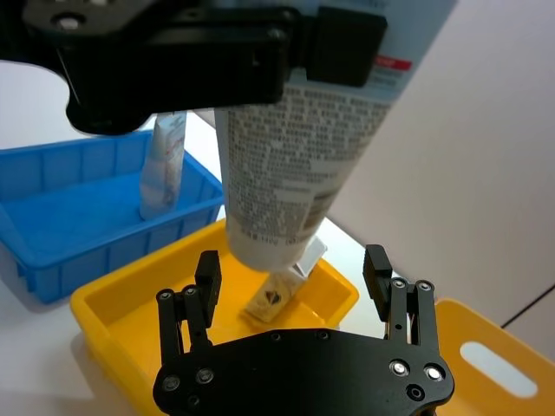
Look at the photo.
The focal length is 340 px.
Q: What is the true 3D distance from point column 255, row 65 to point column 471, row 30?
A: ~43.0 cm
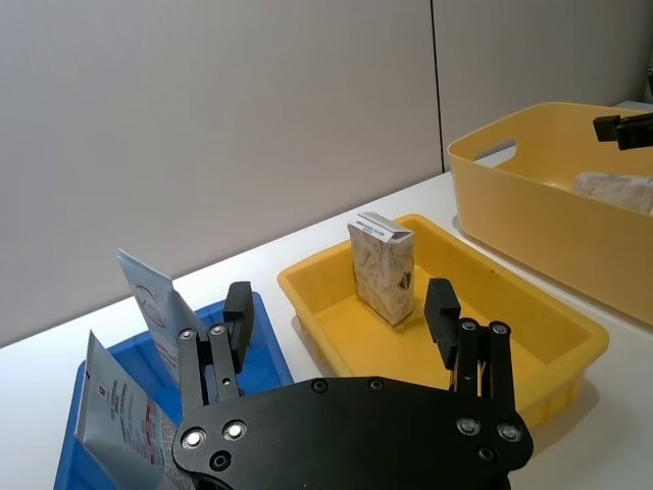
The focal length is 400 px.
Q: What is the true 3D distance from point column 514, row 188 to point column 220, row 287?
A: ~38.5 cm
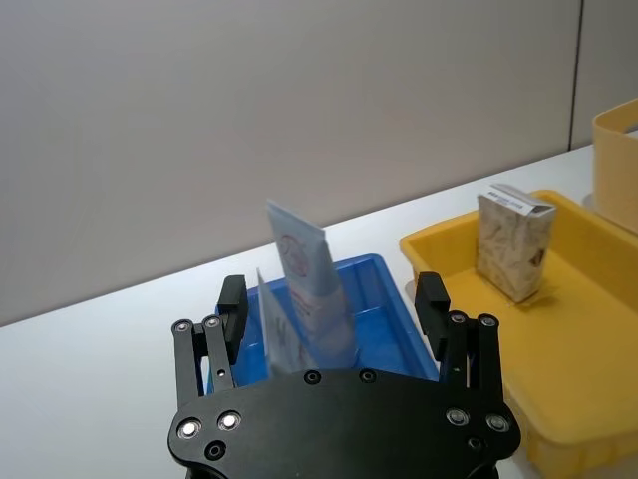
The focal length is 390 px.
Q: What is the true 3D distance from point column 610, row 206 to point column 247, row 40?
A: ~47.2 cm
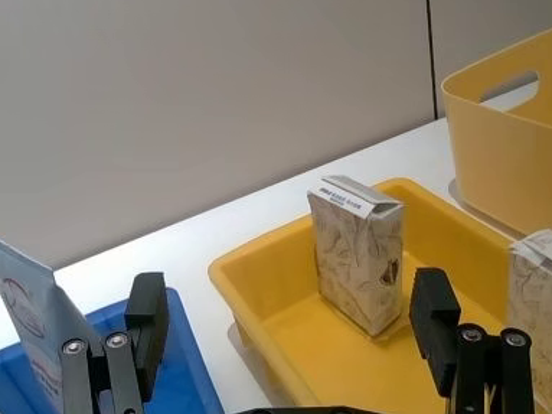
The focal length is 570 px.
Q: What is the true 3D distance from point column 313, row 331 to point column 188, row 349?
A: ~11.9 cm
